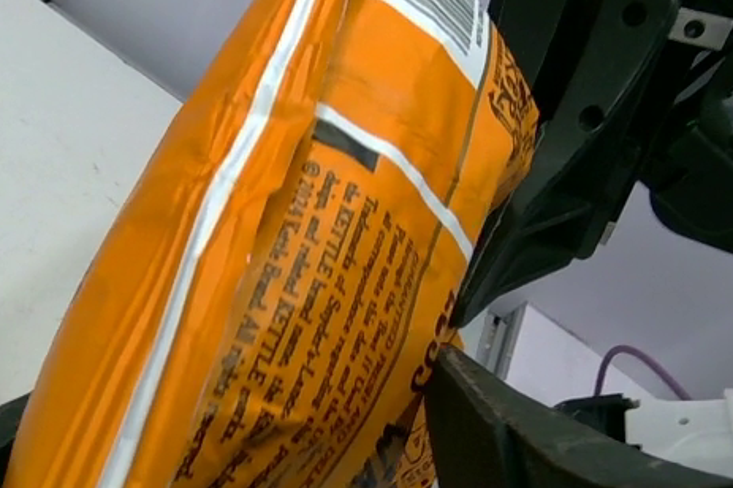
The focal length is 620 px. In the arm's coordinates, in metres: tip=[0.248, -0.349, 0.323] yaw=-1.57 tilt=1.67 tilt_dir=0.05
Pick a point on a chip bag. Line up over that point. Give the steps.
Chip bag: at (222, 428)
Going straight down, the gripper lands: below the image
Error right in the image ≈ -0.022 m
Error up in the image ≈ -0.045 m (measured in the arm's xy plane; from this camera angle, the point appears above the landing spot)
Image right, in the arm's axes = (cos(yaw), sin(yaw)) = (cos(-1.57), sin(-1.57)) = (0.001, -1.000)
Image up, in the arm's axes = (-sin(yaw), cos(yaw)) = (1.000, 0.001)
Move = error right · image right + error up · image up = -0.022 · (0.001, -1.000) + (-0.045) · (1.000, 0.001) = (-0.045, 0.022) m
Goal = tip + move = (0.248, -0.349) + (-0.045, 0.022) = (0.203, -0.327) m
Distance to move = √((-0.045)² + 0.022²) = 0.050 m
Lined up before moving (within 0.02 m)? 0.050 ≥ 0.02, so no
